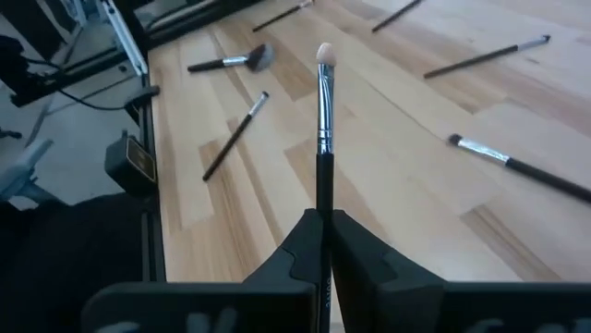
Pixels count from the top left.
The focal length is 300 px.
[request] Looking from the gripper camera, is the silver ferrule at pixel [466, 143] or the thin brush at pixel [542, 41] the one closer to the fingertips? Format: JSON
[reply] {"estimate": "silver ferrule"}
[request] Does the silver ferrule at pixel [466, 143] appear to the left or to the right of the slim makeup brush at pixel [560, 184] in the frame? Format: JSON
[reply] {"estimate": "left"}
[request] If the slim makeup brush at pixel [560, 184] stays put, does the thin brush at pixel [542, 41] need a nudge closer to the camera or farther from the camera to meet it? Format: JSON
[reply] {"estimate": "closer"}
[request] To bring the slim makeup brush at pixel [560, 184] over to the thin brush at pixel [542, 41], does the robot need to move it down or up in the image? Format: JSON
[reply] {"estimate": "up"}
